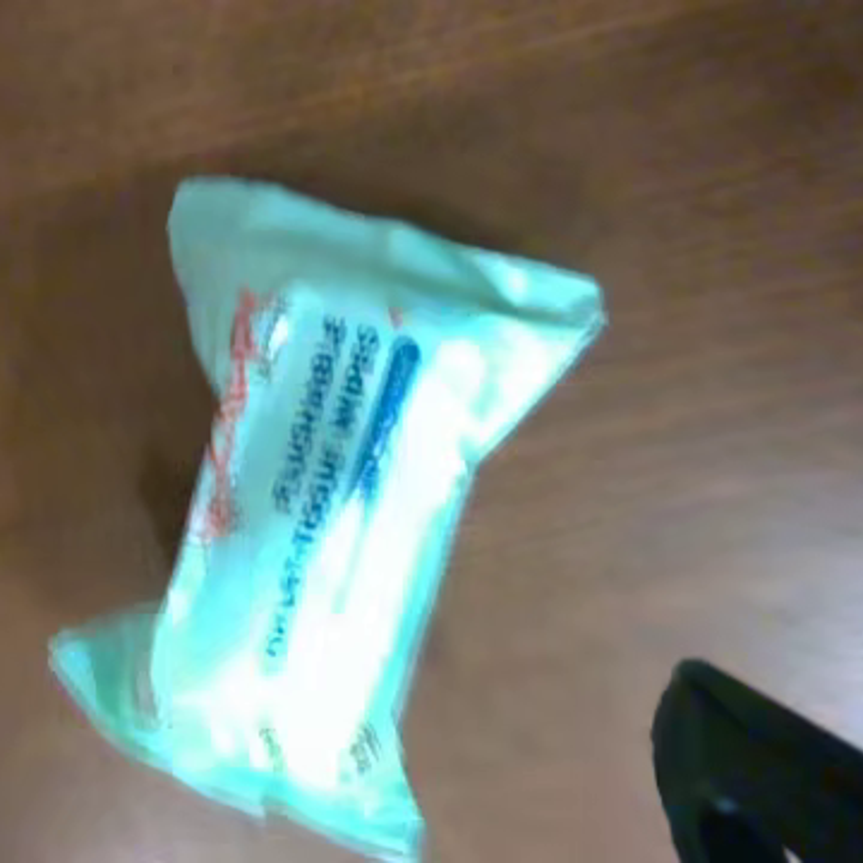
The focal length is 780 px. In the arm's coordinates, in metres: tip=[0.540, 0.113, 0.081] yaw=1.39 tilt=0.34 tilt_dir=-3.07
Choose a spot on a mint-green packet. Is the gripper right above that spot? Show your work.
Mint-green packet: pixel (260, 696)
Spot straight below the gripper: (345, 596)
Offset right in the image ≈ -0.016 m
Offset up in the image ≈ -0.020 m
Image right, in the arm's axes = (cos(yaw), sin(yaw)) = (cos(1.39), sin(1.39)) = (0.180, 0.984)
Image up, in the arm's axes = (-sin(yaw), cos(yaw)) = (-0.984, 0.180)
Move = offset right × image right + offset up × image up = -0.016 × (0.180, 0.984) + (-0.020) × (-0.984, 0.180) = (0.017, -0.019) m
Goal = tip + move = (0.540, 0.113) + (0.017, -0.019) = (0.557, 0.094) m
Length of the move = √(0.017² + (-0.019)²) = 0.025 m
Lined up (within 0.02 m)? 0.025 ≥ 0.02, so no
